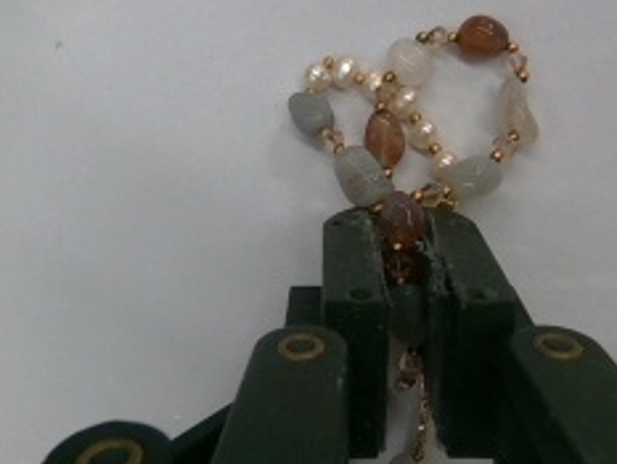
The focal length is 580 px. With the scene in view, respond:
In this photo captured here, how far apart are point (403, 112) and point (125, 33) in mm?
61

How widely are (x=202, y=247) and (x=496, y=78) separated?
67 millimetres

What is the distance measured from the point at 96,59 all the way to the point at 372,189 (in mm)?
68

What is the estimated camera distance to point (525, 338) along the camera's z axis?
7.1 cm

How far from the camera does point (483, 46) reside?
108 mm

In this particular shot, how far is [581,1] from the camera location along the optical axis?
106 mm

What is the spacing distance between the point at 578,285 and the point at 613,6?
0.053 meters

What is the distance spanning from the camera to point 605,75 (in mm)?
105

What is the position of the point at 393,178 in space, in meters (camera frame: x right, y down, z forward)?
(0.016, -0.010, 0.109)

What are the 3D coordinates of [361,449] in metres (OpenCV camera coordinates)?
(0.007, 0.029, 0.078)

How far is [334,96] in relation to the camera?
0.114m

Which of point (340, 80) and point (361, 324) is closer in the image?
point (361, 324)

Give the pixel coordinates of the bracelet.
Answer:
(411, 136)

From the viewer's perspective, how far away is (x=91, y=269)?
12.1cm

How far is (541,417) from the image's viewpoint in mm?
59

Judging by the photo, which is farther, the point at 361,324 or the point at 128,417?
the point at 128,417

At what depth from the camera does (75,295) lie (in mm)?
121
